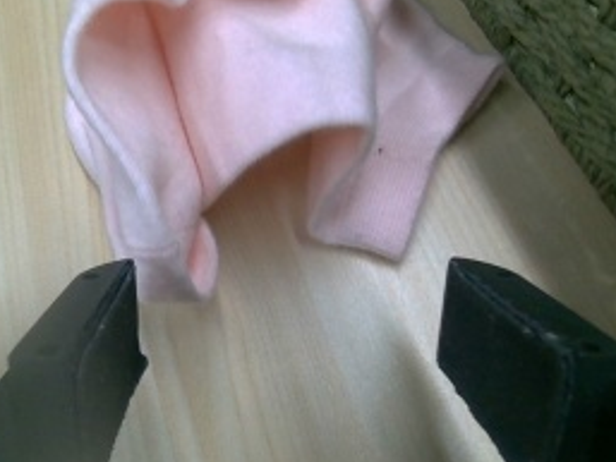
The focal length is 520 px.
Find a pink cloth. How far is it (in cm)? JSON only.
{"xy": [224, 65], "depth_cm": 12.0}
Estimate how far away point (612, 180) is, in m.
0.128
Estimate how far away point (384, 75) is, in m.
0.158
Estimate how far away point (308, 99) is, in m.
0.111
